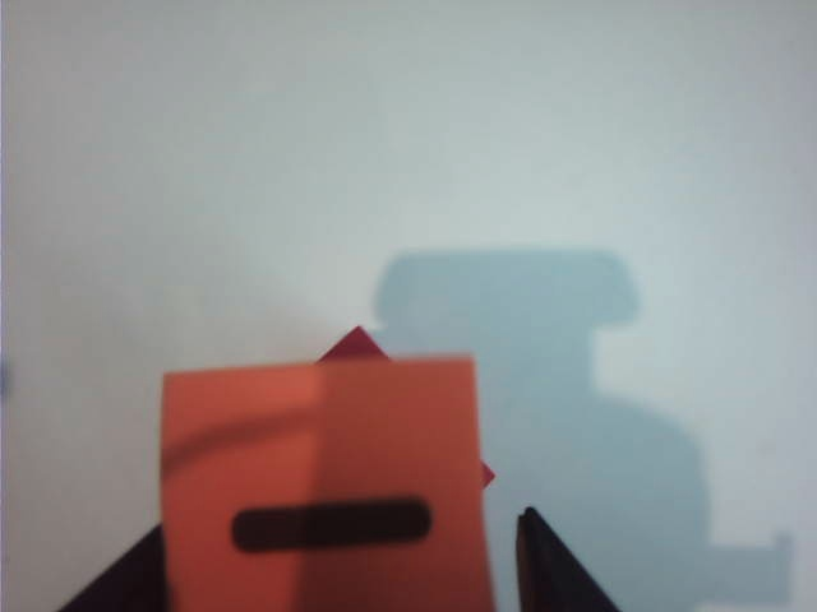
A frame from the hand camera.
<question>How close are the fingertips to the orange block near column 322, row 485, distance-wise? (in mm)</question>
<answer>13 mm</answer>
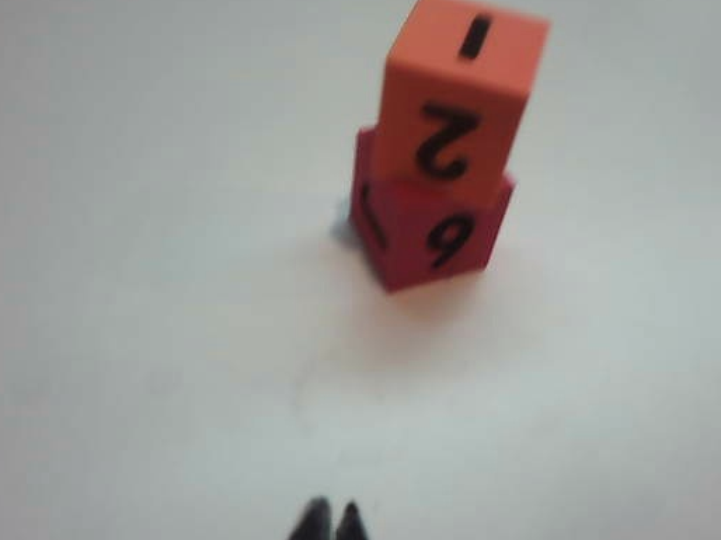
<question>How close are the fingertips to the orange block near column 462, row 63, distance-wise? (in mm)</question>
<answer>166 mm</answer>
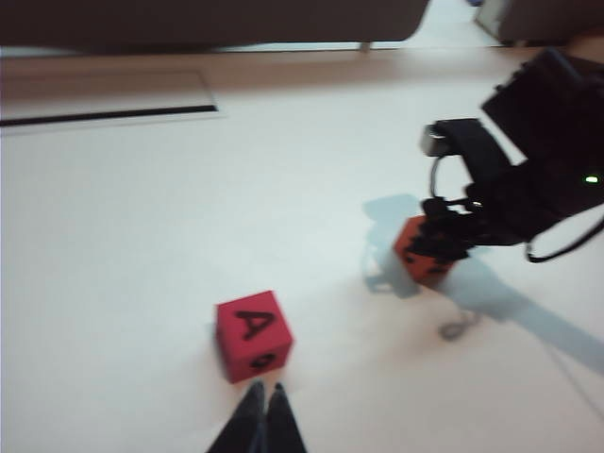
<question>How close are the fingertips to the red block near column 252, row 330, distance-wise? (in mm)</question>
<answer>258 mm</answer>
